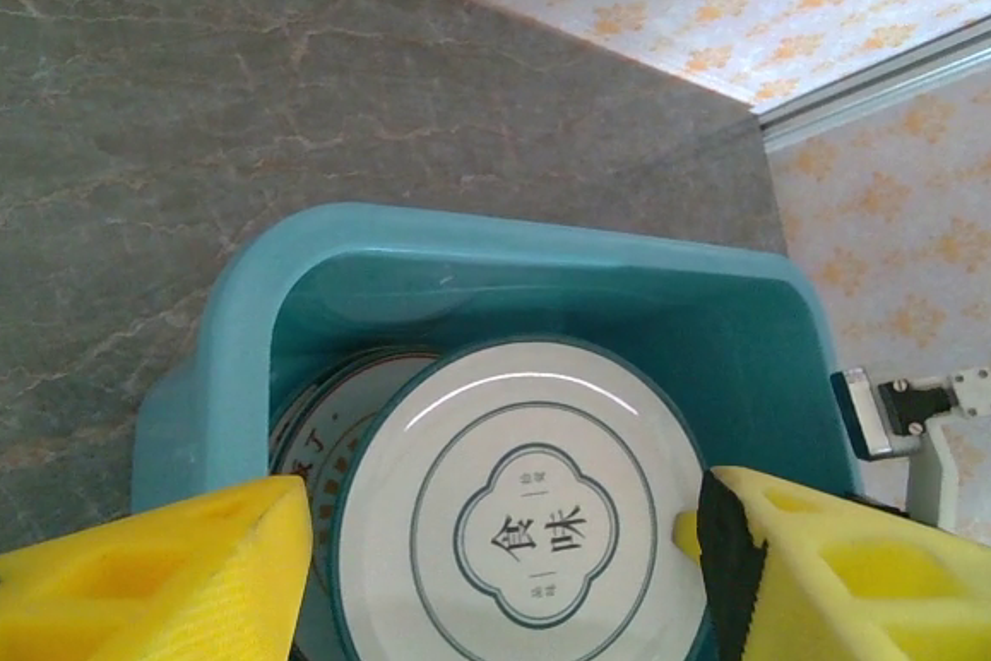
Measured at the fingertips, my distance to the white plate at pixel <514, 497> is 22.4 cm.
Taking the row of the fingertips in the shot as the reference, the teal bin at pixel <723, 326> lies above it.
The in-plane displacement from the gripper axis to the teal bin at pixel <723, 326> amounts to 12.9 cm right and 14.0 cm down.
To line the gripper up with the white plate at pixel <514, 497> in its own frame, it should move 0.4 cm right and 15.9 cm down.
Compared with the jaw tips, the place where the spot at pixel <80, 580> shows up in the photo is lower.
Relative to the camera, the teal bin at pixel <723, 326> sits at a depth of 39.9 cm.
